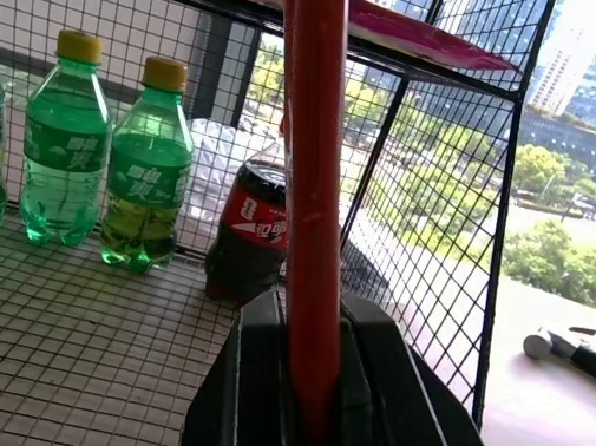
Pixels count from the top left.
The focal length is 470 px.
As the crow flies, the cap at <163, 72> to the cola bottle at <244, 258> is one hundred thirty-four millimetres.
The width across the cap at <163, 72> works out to twenty-seven millimetres.
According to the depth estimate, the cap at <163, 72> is two hundred ninety-nine millimetres from the camera.
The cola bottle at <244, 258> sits three hundred twenty-eight millimetres from the camera.
